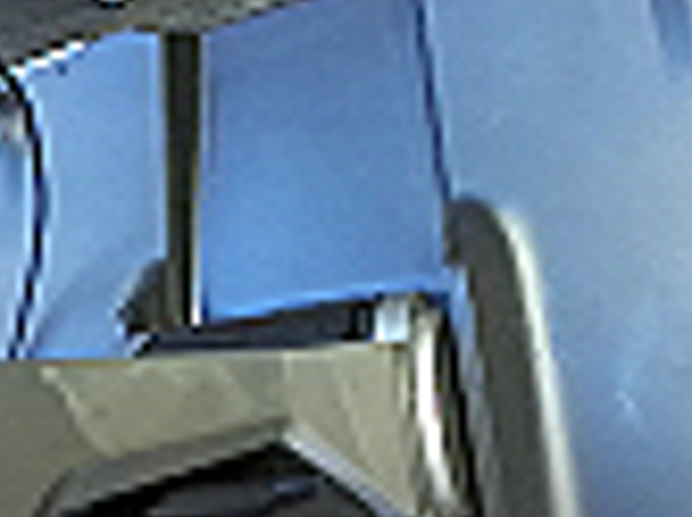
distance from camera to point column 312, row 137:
508 mm
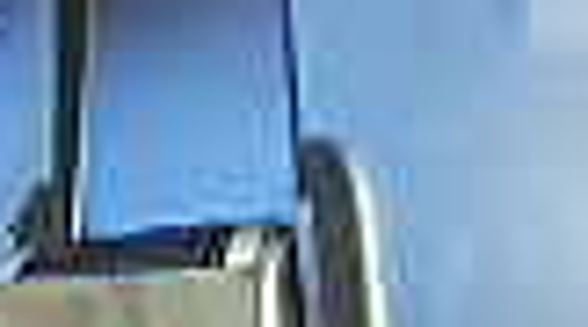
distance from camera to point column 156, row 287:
248 mm
